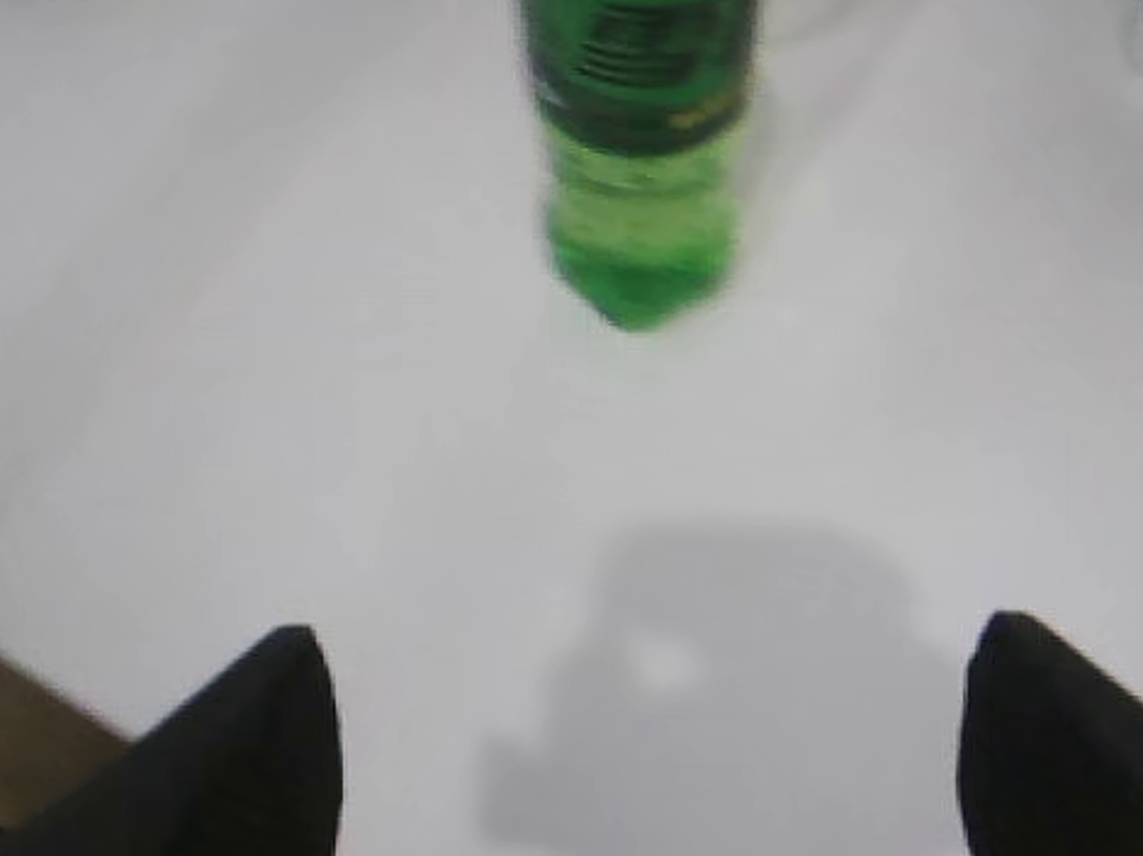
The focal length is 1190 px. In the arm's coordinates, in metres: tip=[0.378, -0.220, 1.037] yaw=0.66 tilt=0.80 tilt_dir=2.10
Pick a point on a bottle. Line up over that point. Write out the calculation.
Bottle: at (643, 10)
Where the gripper would land: (549, 835)
Gap right in the image ≈ 0.008 m
Gap up in the image ≈ 0.142 m
Image right, in the arm's axes = (cos(yaw), sin(yaw)) = (cos(0.66), sin(0.66)) = (0.790, 0.613)
Image up, in the arm's axes = (-sin(yaw), cos(yaw)) = (-0.613, 0.790)
Move = gap right × image right + gap up × image up = 0.008 × (0.790, 0.613) + 0.142 × (-0.613, 0.790) = (-0.081, 0.117) m
Goal = tip + move = (0.378, -0.220) + (-0.081, 0.117) = (0.297, -0.103) m
Distance to move = √((-0.081)² + 0.117²) = 0.142 m
Lined up before the move (within 0.02 m)? 0.142 ≥ 0.02, so no
